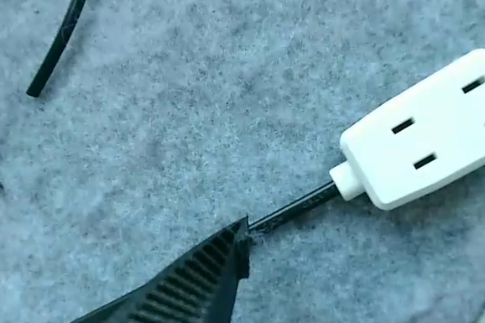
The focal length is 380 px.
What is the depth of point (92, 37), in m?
0.146
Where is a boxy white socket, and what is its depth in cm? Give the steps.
Pixel: (436, 140)
Edge pixels: (401, 93), (453, 180)
Apparent span = sqrt((453 - 401)^2 + (180 - 93)^2) = 101 px
True span: about 2.9 cm
Distance from the camera = focal length * true span / apparent span = 380 * 2.9 / 101 = 10.9 cm
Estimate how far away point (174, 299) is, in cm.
9.1
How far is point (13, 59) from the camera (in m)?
0.151
